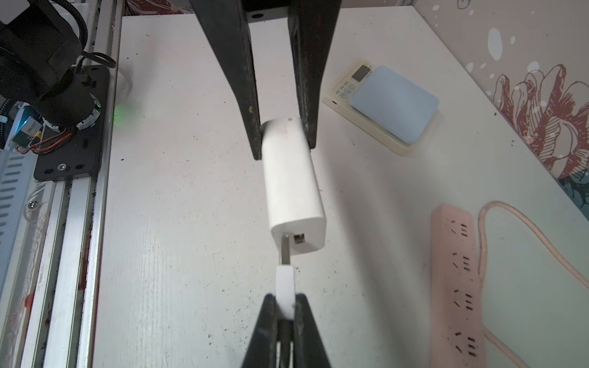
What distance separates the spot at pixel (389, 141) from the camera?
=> 15.6 in
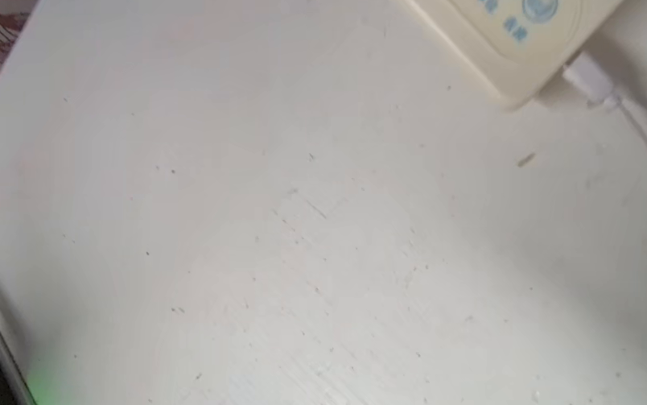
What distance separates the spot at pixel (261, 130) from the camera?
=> 12.4 in
